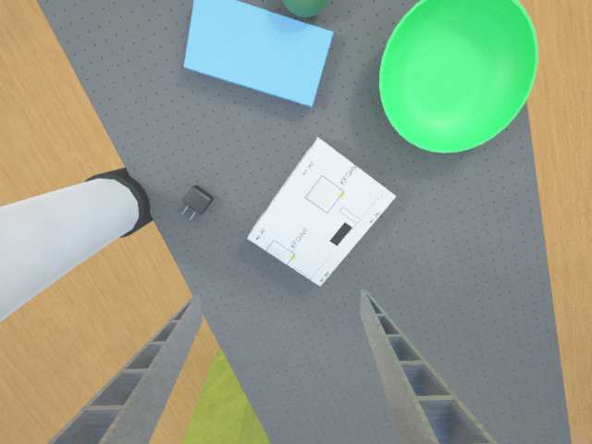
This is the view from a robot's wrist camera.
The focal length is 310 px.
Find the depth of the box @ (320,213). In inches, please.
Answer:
About 15.3 inches from the camera.
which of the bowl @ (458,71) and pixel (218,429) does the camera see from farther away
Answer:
I'd go with pixel (218,429).
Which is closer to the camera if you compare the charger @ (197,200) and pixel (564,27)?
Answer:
Should be the charger @ (197,200).
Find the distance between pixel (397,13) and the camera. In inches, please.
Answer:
Roughly 13.8 inches from the viewpoint.
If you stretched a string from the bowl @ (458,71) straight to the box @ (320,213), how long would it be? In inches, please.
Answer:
It comes to 9.2 inches.
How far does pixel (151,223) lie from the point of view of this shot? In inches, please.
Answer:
Around 52.1 inches.
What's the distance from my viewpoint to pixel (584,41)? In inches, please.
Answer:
It's roughly 41.9 inches from the lens.
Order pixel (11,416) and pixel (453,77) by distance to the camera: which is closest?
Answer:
Pixel (453,77).
